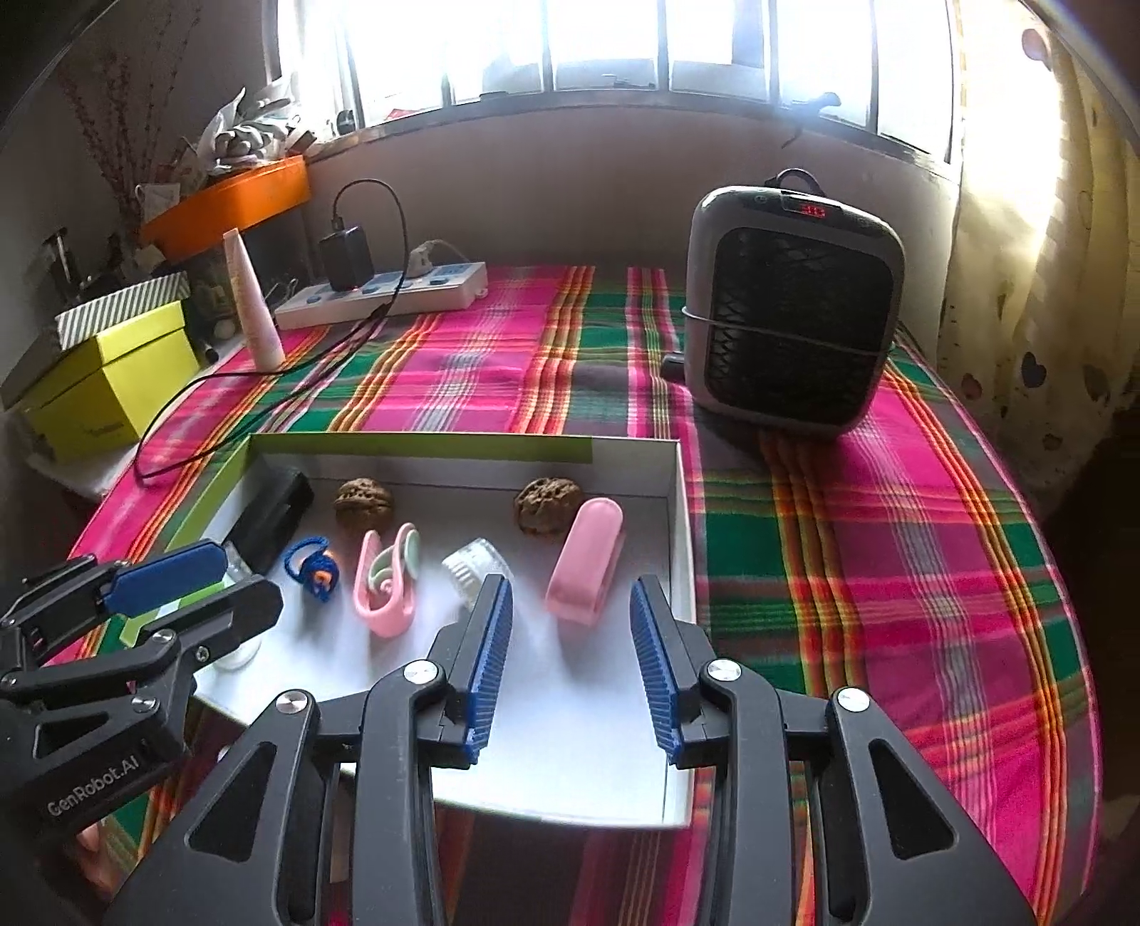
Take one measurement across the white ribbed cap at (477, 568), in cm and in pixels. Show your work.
Actual span ≈ 2.0 cm
Endpoints: (455, 585), (499, 553)
Apparent span = √((499 − 455)² + (585 − 553)²) = 54 px
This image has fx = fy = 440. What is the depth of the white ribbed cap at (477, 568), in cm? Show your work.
Distance = focal length × actual span / apparent span = 440 × 2.0 / 54 = 16.3 cm
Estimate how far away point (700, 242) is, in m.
0.188
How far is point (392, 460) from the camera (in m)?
0.208
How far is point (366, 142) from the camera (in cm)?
43.1
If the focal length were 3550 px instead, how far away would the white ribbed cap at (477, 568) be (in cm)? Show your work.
Distance = focal length × actual span / apparent span = 3550 × 2.0 / 54 = 131.5 cm
